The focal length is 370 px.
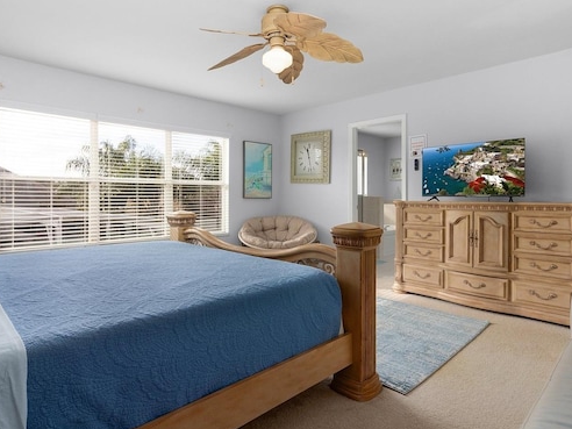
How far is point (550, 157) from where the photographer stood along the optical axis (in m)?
3.75

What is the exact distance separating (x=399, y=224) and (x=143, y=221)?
3.05 m

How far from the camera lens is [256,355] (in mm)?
1527

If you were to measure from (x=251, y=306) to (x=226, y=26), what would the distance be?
2356 mm

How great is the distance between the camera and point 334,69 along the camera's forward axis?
3.99 m

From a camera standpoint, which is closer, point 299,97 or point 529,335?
point 529,335

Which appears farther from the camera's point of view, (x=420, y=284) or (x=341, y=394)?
(x=420, y=284)

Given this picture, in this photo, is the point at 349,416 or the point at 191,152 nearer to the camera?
the point at 349,416

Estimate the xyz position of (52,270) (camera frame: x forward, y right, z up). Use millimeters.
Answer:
(1933, -1254, -300)

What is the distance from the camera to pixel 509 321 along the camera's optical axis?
343 cm

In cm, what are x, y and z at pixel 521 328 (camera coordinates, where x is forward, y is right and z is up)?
(324, 195, -95)

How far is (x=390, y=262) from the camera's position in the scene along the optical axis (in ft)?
21.2

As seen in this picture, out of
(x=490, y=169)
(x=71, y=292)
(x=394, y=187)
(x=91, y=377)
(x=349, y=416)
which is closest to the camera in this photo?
(x=91, y=377)

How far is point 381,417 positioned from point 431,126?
3529mm

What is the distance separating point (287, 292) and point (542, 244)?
280cm

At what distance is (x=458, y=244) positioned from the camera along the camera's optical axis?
3.87 metres

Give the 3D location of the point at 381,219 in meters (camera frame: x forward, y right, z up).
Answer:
(7.08, 1.77, -0.09)

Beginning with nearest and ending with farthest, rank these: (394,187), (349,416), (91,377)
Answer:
(91,377)
(349,416)
(394,187)

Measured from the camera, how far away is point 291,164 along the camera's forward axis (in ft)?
19.7

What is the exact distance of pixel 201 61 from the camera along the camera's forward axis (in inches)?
143

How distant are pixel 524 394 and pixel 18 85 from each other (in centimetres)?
473

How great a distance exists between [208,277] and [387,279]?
12.2 ft

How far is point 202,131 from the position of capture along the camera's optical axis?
5.06 metres
